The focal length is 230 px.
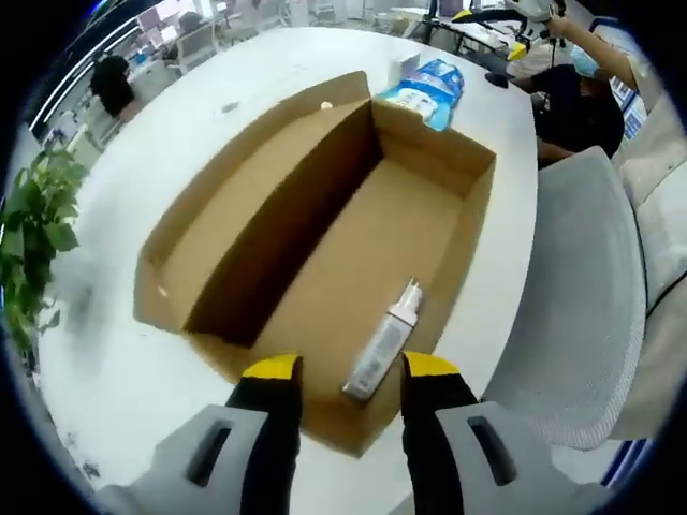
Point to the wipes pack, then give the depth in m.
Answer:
(429, 82), 0.319 m

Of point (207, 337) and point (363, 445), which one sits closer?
point (363, 445)

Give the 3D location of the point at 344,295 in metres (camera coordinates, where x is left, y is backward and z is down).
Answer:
(0.008, -0.224, 0.040)

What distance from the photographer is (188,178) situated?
0.282 m

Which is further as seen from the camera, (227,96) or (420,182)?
(227,96)

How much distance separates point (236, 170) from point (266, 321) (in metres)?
0.204

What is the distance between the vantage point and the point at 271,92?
362 mm

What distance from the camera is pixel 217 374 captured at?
19.1 cm

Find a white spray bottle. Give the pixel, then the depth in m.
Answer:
[383,341], 0.182 m

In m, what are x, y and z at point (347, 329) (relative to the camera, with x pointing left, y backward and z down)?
(0.005, -0.212, 0.072)

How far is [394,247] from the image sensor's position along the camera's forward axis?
242mm

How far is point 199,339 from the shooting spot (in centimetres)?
13.2

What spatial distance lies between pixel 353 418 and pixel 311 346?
82mm

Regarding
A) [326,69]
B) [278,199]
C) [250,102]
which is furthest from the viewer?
[326,69]

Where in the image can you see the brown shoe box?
(451, 231)

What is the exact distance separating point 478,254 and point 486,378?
0.147 m

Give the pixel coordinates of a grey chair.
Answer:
(585, 300)

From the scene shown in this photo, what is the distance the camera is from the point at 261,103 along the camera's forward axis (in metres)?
0.347

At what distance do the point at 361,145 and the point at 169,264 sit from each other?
27.1cm

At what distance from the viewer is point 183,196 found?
0.719ft

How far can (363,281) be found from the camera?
9.01 inches
